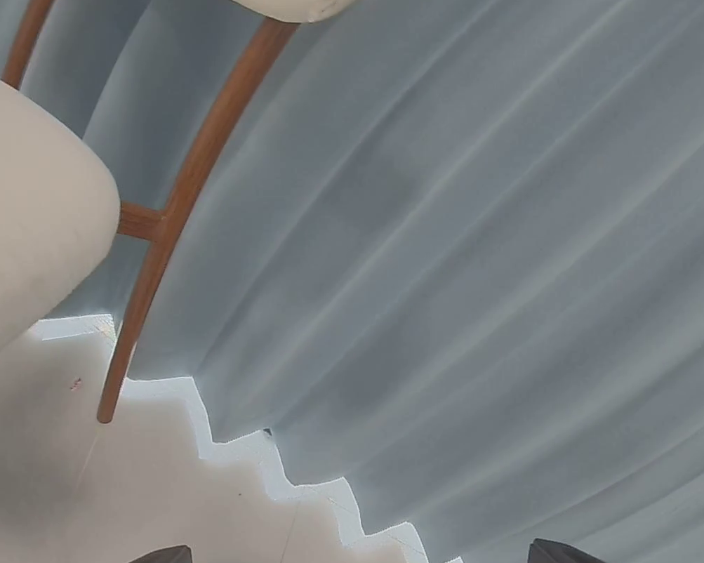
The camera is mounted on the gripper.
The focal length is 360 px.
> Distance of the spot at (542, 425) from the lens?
49.9 cm.
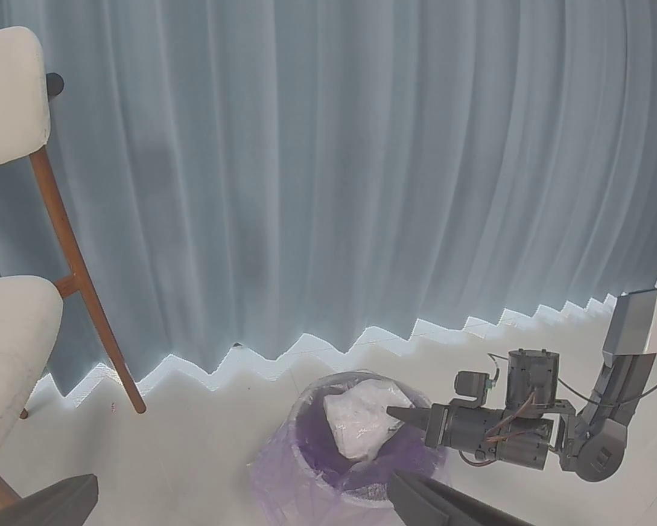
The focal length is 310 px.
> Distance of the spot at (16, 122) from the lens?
24.3 cm.
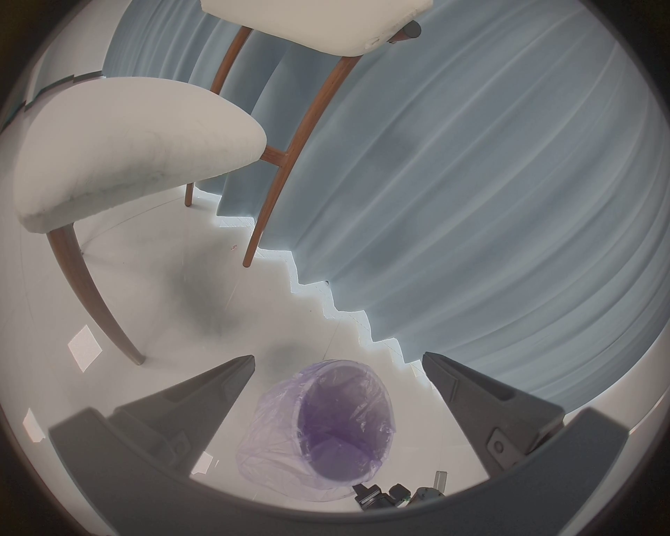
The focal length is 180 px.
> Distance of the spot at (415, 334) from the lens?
72.8 cm.
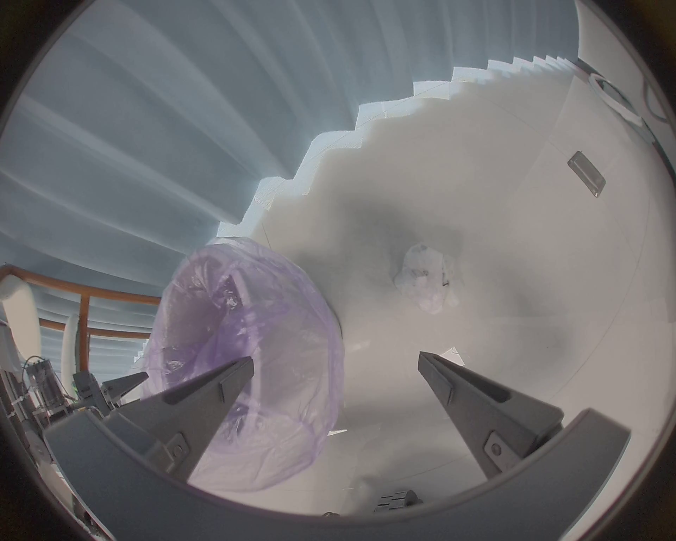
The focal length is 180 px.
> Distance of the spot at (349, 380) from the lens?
31.3 cm.
